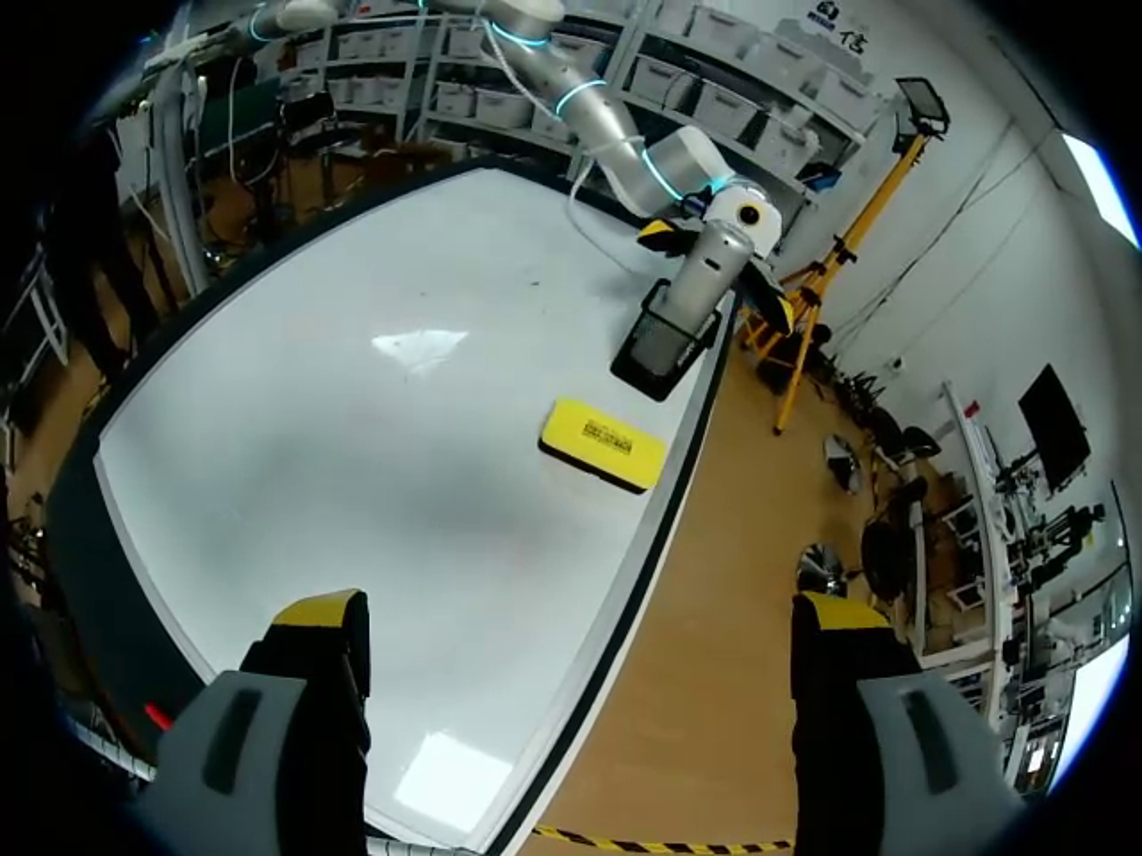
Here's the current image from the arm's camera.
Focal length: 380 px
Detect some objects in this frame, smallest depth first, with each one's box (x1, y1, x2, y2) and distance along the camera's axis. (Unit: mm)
1. white desk: [96, 169, 717, 851], 303 mm
2. yellow whiteboard eraser: [539, 399, 667, 494], 327 mm
3. white storage bin: [532, 111, 571, 143], 1514 mm
4. yellow tripod: [744, 123, 937, 435], 1617 mm

